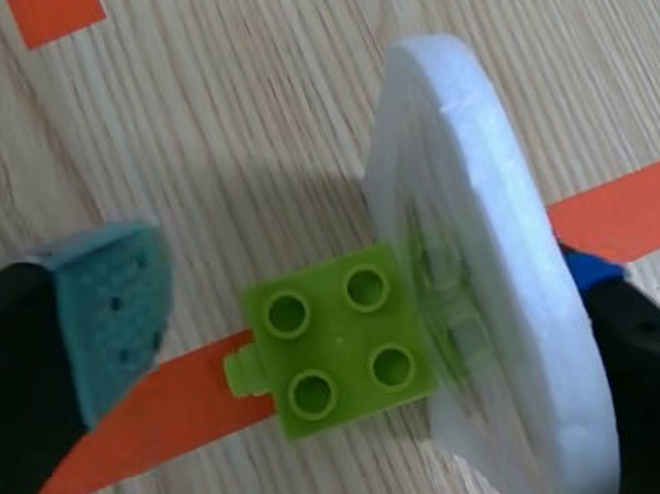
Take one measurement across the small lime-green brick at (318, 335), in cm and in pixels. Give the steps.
Real size ≈ 3.3 cm
Edges: (297, 271), (347, 422)
Apparent size = √((347 − 297)² + (422 − 271)²) = 159 px
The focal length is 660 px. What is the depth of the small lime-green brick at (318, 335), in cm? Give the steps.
Depth = focal length × real size ÷ apparent size = 660 × 3.3 ÷ 159 = 13.7 cm
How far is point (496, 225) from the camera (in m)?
0.081
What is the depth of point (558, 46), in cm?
17.8
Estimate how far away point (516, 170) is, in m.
0.082
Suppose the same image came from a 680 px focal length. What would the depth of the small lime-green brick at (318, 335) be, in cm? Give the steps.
Depth = focal length × real size ÷ apparent size = 680 × 3.3 ÷ 159 = 14.1 cm
